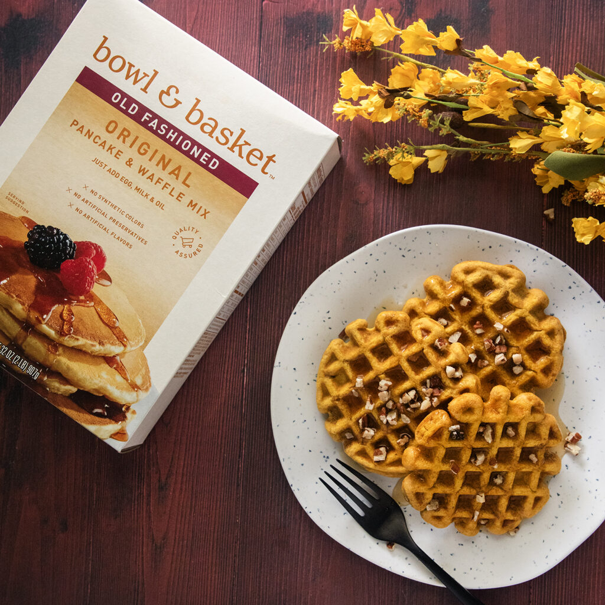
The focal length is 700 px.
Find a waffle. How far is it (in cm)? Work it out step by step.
Pixel: (387, 386)
Endpoints: (342, 443), (438, 323)
Apparent span = √((438 - 342)² + (443 - 323)²) = 154 px
True span ≈ 9.2 cm
Depth = focal length × true span / apparent span = 700 × 9.2 / 154 = 41.8 cm
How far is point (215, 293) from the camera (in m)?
0.411
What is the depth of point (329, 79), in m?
0.452
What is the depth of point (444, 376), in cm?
40.9
